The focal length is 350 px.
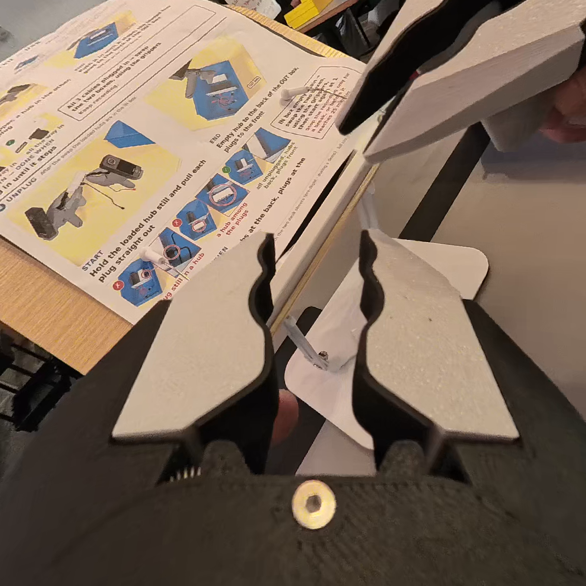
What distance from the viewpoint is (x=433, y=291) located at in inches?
3.63

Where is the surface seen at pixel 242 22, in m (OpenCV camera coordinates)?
(-0.047, -0.263, 0.317)

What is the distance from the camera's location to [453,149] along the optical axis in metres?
0.472

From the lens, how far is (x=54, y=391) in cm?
175.6

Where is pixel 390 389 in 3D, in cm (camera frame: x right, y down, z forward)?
(2.0, 1.8, 7.0)

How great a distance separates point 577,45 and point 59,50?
452 millimetres

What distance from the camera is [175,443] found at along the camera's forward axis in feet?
0.214

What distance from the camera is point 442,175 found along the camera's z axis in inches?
17.95

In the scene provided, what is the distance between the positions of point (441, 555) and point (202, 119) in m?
0.309

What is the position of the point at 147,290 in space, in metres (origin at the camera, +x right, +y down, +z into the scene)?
(-0.094, -0.004, 0.238)

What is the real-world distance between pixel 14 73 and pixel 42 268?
10.24 inches

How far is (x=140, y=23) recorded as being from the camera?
33.0cm

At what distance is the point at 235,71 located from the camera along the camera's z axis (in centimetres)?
29.9

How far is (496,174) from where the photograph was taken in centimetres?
39.6

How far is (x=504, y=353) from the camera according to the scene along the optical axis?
7.5 cm

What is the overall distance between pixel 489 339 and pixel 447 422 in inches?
1.02
